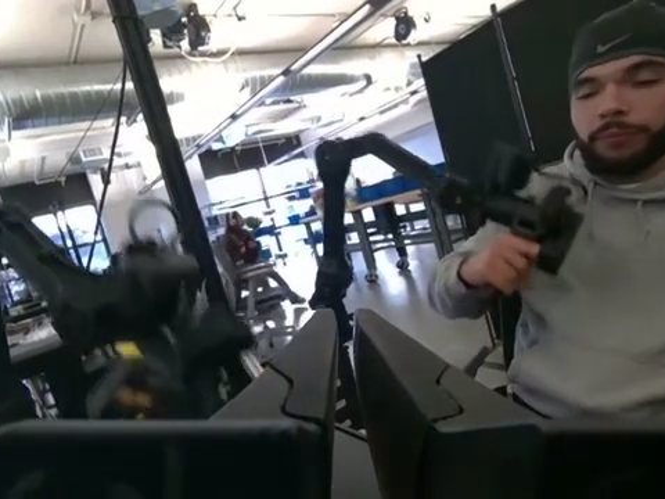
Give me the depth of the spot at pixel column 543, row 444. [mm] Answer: 38 millimeters.
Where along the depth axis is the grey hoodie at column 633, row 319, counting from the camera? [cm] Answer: 66.4 centimeters.
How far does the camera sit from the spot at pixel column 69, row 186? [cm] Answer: 426.1 centimeters.
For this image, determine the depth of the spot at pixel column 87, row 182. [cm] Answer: 434.3 centimeters.
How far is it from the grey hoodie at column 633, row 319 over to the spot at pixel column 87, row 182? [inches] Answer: 186.6 inches.
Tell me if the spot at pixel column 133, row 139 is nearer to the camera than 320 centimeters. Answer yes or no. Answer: No.
